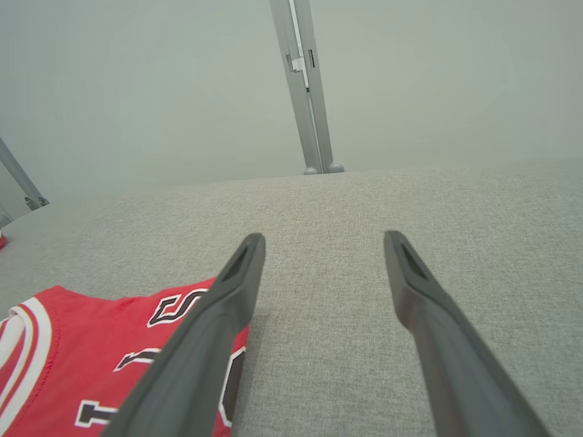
**Measure the surface at (x=127, y=118) to the surface at (x=106, y=44), straight line. (in inches) Roughly is fine. Use a full sentence.**
The Euclidean distance from the surface at (x=127, y=118) to the surface at (x=106, y=44) measures 7 inches.

**Measure the surface at (x=433, y=309) to the surface at (x=470, y=110), straight line. (in inches) Roughly is fine. Use a full sentence.**
The Euclidean distance from the surface at (x=433, y=309) to the surface at (x=470, y=110) measures 27 inches.

**Measure the surface at (x=112, y=286) to the surface at (x=476, y=37), straight line. (in inches) Roughly is fine. Use a full sentence.**
The Euclidean distance from the surface at (x=112, y=286) to the surface at (x=476, y=37) measures 28 inches.

**Work out how far the surface at (x=470, y=110) is from the camera's viewpoint. (in inches) Roughly is fine. Use a full sentence.**
The surface at (x=470, y=110) lies at roughly 24 inches from the camera.

**How far back from the lens is the surface at (x=433, y=309) in inches? Roughly is fine. Use a full sentence.**
Along the camera's viewing axis, the surface at (x=433, y=309) is 3 inches out.

**What is the depth separation between the surface at (x=112, y=286) and the surface at (x=106, y=44), the farther of the two in inches? Roughly is fine. Use a full sentence.**
Subtracting the depth of the surface at (x=112, y=286) from that of the surface at (x=106, y=44) gives 17 inches.

**Give me the depth of the surface at (x=166, y=139). (in inches) Roughly is fine. Use a full sentence.**
The estimated depth of the surface at (x=166, y=139) from the camera is 33 inches.

**Order the surface at (x=127, y=118) and the surface at (x=476, y=37) by distance to the camera: which is closest? Use a full sentence.**
Looking at the surface at (x=127, y=118) and the surface at (x=476, y=37), what sits nearer the lens is the surface at (x=476, y=37).

